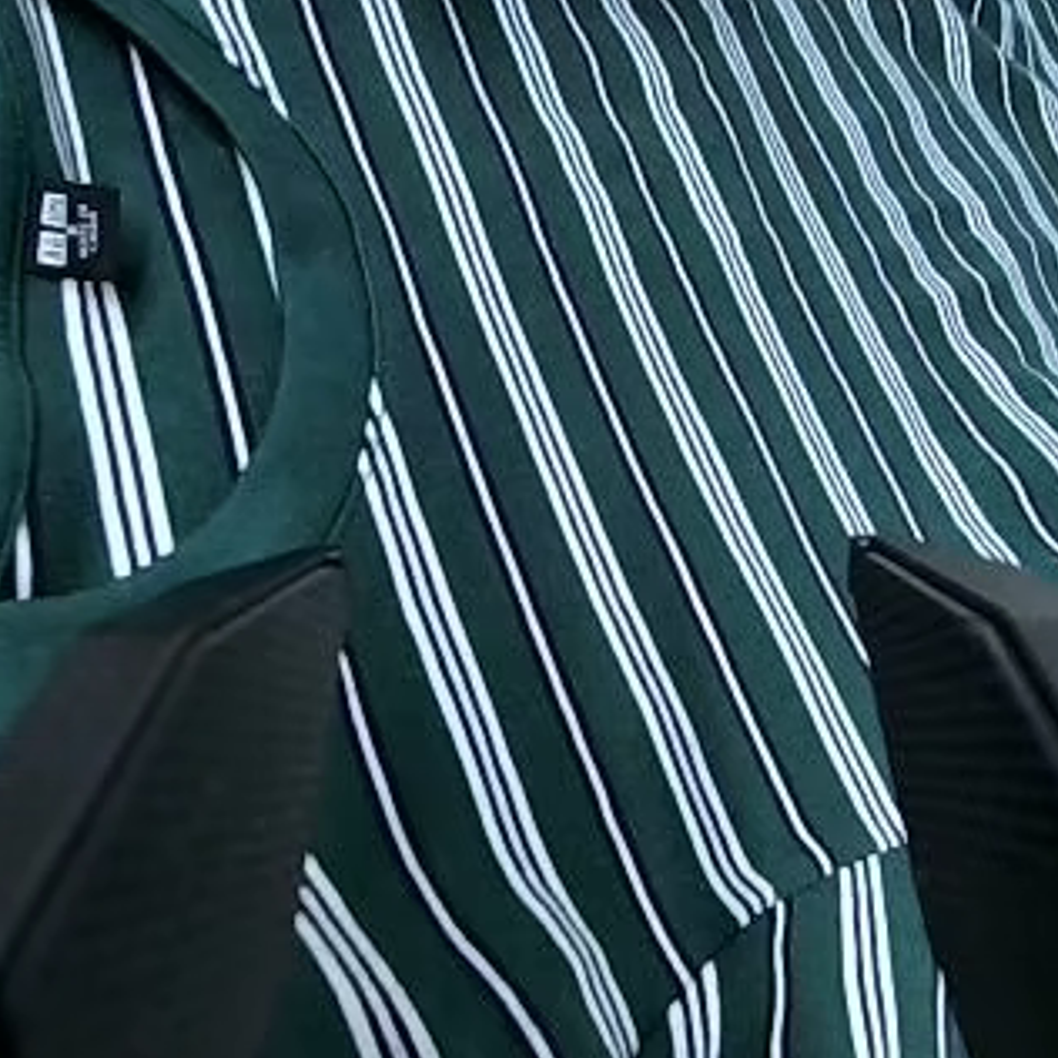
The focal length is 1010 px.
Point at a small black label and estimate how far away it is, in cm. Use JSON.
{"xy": [78, 212], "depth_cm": 15.7}
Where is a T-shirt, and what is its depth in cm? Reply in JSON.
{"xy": [644, 212], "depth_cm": 22.8}
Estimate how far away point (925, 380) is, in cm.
24.8
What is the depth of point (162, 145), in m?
0.17
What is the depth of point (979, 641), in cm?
7.2
